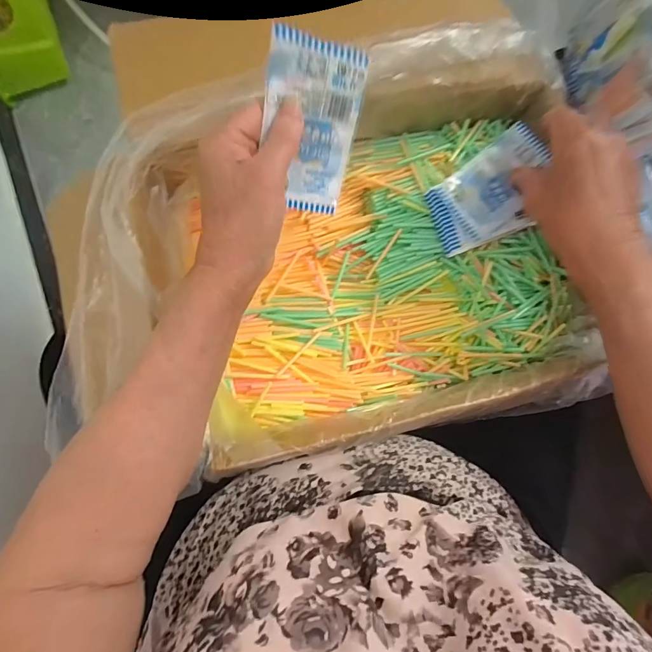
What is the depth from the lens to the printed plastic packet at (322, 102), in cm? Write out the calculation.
Edges: (321, 39), (297, 210)
Actual span across the view ≈ 11.9 cm
Span in pixels = √((321 - 297)² + (210 - 39)²) = 173 px
Focal length ≈ 380 px
Distance = focal length × actual span / span in pixels = 380 × 11.9 / 173 = 26.1 cm
